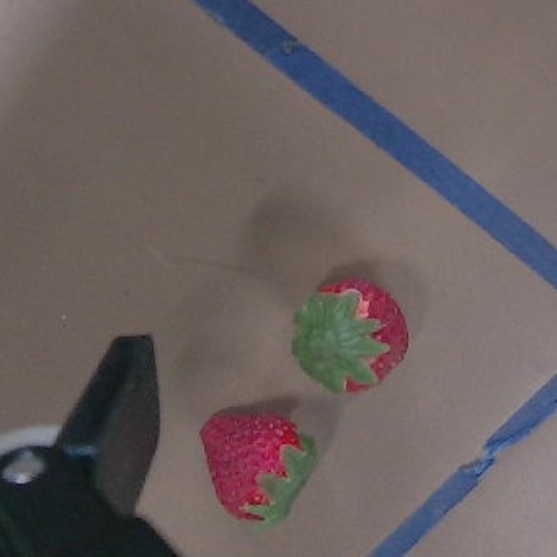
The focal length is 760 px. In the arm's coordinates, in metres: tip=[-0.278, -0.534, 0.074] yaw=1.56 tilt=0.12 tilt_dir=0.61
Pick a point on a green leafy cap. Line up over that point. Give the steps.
Green leafy cap: at (335, 343)
Spot straight below the gripper: (355, 227)
Gap right in the image ≈ -0.008 m
Gap up in the image ≈ -0.024 m
Image right, in the arm's axes = (cos(yaw), sin(yaw)) = (cos(1.56), sin(1.56)) = (0.011, 1.000)
Image up, in the arm's axes = (-sin(yaw), cos(yaw)) = (-1.000, 0.011)
Move = gap right × image right + gap up × image up = -0.008 × (0.011, 1.000) + (-0.024) × (-1.000, 0.011) = (0.024, -0.008) m
Target = tip + move = (-0.278, -0.534) + (0.024, -0.008) = (-0.254, -0.542) m
Distance to move = √(0.024² + (-0.008)²) = 0.025 m
Already lined up (within 0.02 m)? 0.025 ≥ 0.02, so no
